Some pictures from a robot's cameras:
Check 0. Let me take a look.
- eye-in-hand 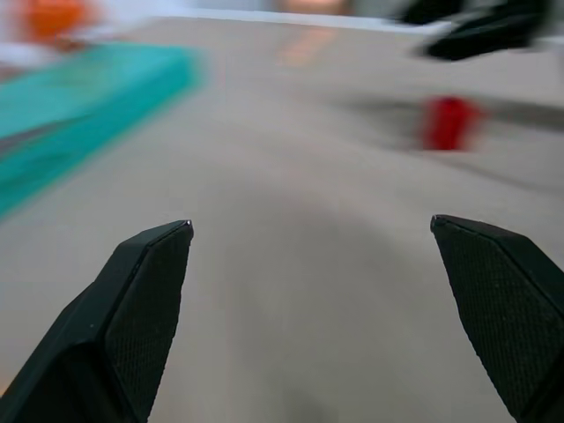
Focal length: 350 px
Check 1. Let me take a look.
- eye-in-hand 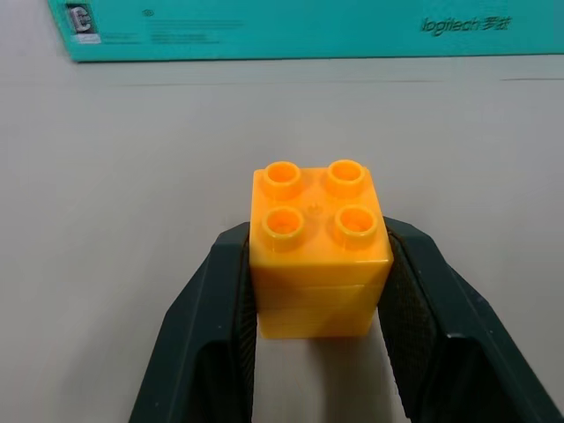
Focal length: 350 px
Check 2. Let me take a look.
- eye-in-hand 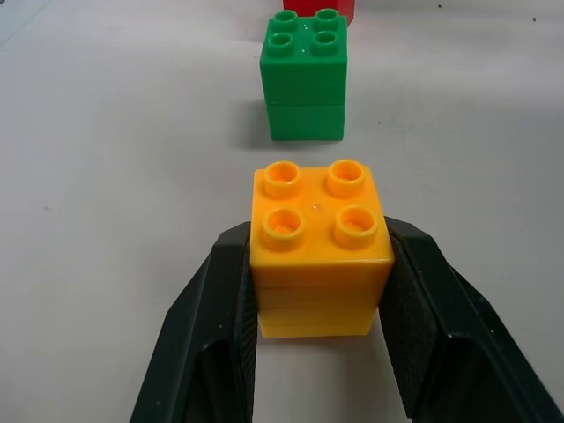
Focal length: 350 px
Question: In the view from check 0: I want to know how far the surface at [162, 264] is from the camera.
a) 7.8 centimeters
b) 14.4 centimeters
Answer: a

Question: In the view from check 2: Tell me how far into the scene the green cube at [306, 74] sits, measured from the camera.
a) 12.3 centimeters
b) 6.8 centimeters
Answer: a

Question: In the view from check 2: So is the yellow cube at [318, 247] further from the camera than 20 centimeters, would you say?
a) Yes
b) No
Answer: b

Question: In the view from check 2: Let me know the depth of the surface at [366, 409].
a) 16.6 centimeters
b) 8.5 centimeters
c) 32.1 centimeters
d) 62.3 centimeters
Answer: b

